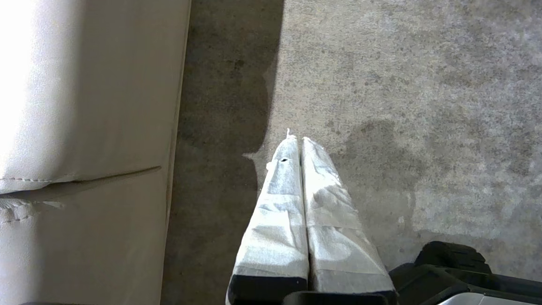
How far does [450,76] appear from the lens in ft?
1.89

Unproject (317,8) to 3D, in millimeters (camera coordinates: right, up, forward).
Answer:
(86, 265, 570)

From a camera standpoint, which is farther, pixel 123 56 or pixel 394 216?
pixel 394 216

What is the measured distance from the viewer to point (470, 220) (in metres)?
0.58

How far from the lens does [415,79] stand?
0.57 metres

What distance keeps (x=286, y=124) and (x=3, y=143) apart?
0.45 metres

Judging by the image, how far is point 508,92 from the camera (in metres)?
0.58

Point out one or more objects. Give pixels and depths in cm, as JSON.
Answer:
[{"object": "pale upholstered sofa", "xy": [64, 107], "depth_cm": 16.6}]

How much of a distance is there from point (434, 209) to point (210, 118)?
463 mm

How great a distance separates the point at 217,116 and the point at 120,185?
32.0 centimetres

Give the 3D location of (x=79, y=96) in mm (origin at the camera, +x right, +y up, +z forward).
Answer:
(-109, 32, 172)

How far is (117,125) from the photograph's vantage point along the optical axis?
0.749 ft

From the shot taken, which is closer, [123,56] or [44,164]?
[44,164]

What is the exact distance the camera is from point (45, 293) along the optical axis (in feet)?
0.56

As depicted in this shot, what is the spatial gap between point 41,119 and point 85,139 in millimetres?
30

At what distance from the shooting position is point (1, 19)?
0.495ft

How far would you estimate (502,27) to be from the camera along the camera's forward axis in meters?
0.57
